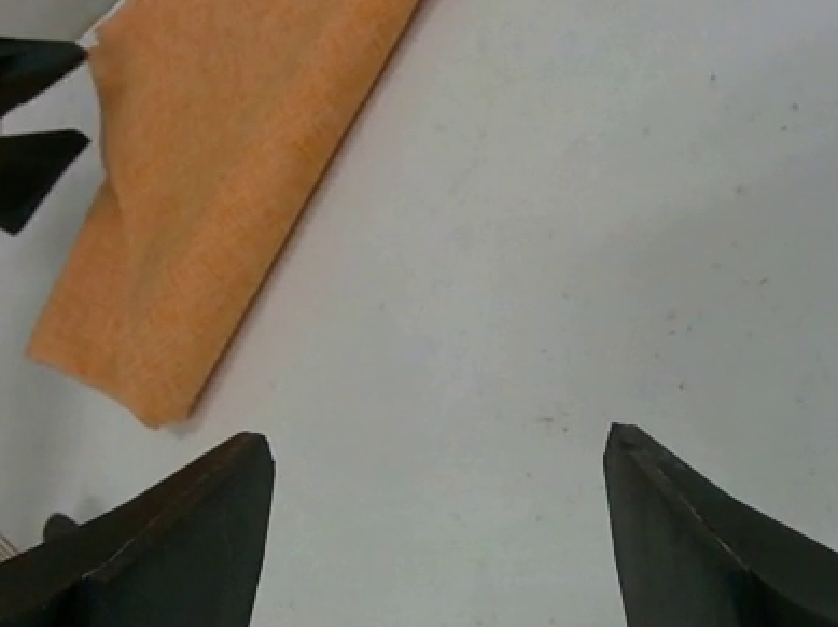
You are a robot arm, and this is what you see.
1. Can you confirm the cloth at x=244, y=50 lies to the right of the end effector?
Nope
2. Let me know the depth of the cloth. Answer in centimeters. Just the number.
46.8
